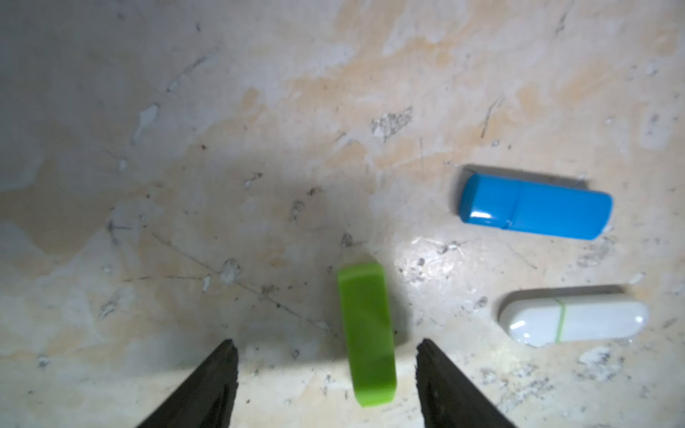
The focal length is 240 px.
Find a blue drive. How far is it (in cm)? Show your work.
Location: (536, 209)
Edges: (461, 196), (608, 219)
Span in the image = sqrt((608 - 461)^2 + (219 - 196)^2) = 149 px
Physical span ≈ 5.2 cm
Distance from the camera = focal length * physical span / span in the image = 240 * 5.2 / 149 = 8.4 cm
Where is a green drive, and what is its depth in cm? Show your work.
Location: (368, 333)
Edges: (345, 338), (393, 331)
Span in the image = sqrt((393 - 345)^2 + (338 - 331)^2) = 49 px
Physical span ≈ 1.7 cm
Distance from the camera = focal length * physical span / span in the image = 240 * 1.7 / 49 = 8.3 cm
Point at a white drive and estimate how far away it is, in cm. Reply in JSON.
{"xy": [572, 321], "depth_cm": 9.5}
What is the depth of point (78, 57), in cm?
7.3
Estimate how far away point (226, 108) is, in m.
0.078
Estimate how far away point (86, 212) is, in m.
0.084
